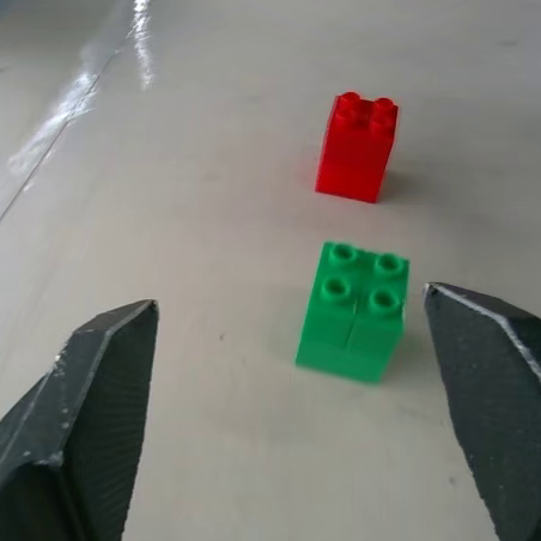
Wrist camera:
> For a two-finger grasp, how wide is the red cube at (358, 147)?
roughly 0.030 m
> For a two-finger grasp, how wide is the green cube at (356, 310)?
roughly 0.031 m
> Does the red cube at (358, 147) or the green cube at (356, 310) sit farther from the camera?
the red cube
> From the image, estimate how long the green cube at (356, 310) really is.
roughly 0.048 m
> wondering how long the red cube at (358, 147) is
roughly 0.047 m
